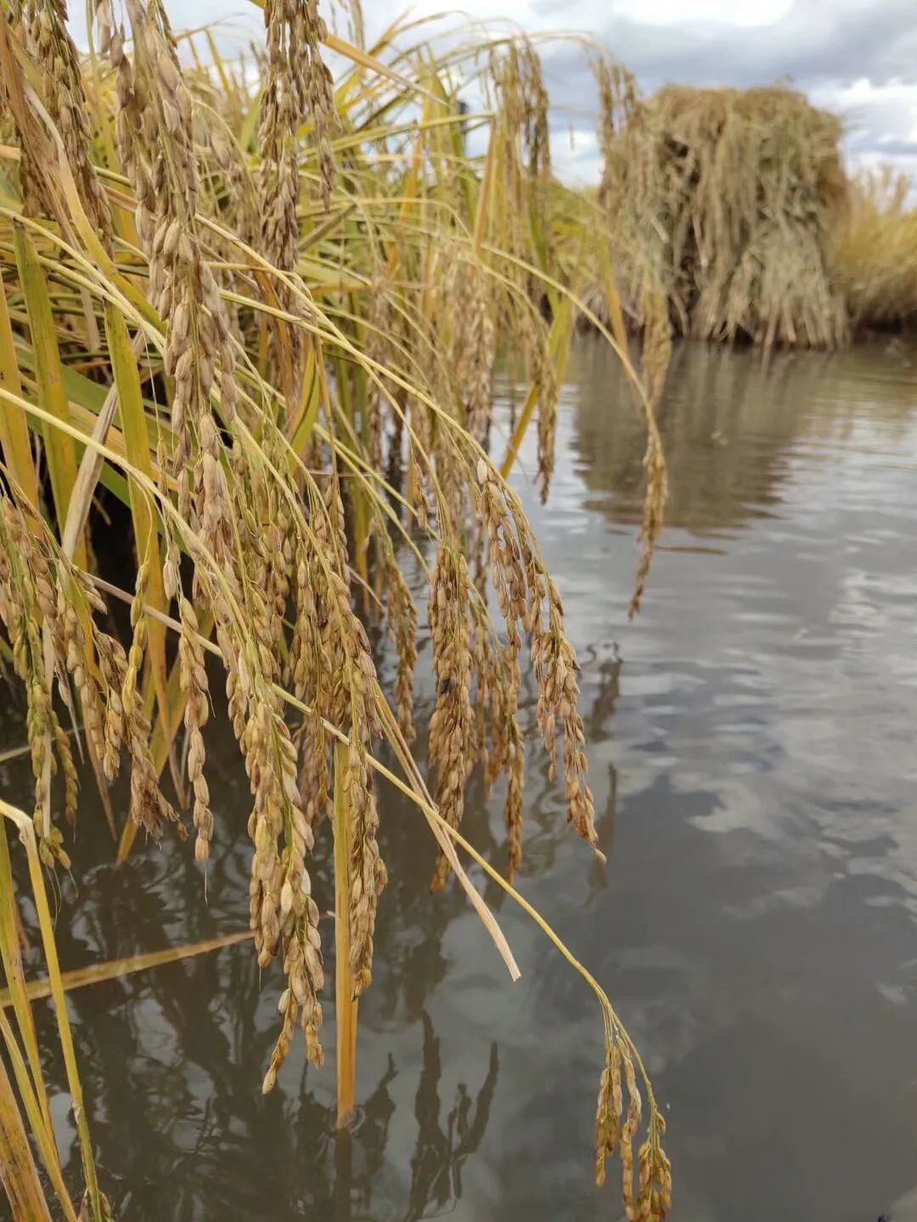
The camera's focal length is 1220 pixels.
From the camera, how far is the point at column 1, row 534?
89 cm
How far back from the lens is the clump of vegetation located at column 725, row 209?
431 cm
depth from camera for the point at column 783, row 199
424 cm
Where along the depth axis is the point at column 878, row 274, counting from the camera?
434 cm
